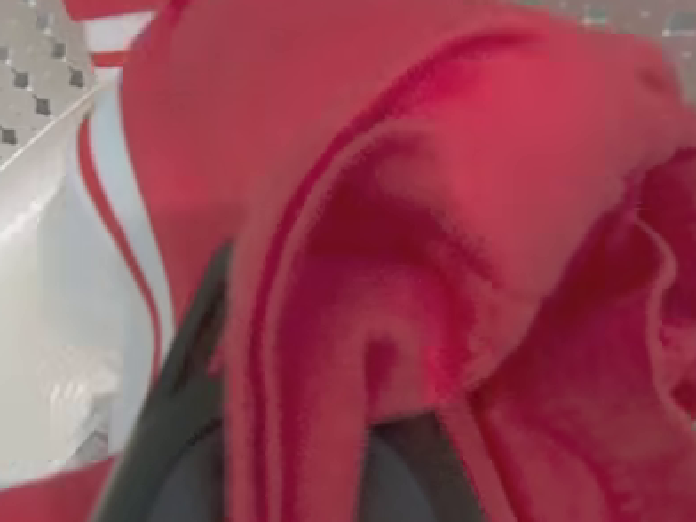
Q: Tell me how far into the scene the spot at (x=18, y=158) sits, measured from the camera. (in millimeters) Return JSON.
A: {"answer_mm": 226}
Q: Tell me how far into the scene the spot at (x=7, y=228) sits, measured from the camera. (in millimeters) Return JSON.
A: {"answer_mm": 239}
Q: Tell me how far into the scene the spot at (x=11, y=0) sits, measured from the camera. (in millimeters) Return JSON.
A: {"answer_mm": 172}
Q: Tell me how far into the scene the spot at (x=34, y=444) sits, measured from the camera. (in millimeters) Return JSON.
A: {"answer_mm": 244}
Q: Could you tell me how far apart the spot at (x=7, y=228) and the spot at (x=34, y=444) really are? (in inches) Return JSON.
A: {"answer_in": 2.5}
